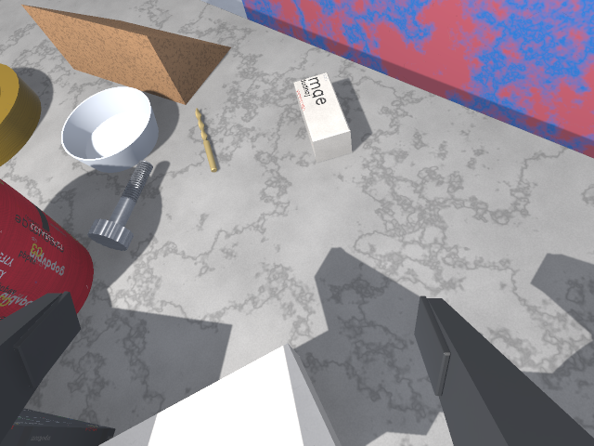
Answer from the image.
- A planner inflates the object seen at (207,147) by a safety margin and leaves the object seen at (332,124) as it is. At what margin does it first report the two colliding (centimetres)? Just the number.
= 6.5
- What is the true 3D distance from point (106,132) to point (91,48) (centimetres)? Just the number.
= 6.4
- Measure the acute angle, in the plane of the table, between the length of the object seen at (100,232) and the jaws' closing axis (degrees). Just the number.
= 77
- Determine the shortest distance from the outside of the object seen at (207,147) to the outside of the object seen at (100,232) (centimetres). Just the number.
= 3.6
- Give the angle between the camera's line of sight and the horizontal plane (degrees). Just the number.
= 60
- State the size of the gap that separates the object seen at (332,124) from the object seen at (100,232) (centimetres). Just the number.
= 10.5
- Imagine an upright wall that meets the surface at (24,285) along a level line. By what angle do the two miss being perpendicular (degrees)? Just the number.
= 87
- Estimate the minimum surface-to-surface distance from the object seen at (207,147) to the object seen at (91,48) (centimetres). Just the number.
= 1.4
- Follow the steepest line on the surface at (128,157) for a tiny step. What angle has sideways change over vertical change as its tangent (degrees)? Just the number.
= 13
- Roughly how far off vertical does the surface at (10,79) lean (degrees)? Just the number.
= 90
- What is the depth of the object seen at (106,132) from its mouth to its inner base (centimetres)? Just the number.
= 1.9
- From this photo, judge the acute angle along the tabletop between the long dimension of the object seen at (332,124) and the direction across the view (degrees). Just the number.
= 77
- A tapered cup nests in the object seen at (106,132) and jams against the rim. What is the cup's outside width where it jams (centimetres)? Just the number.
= 6.4
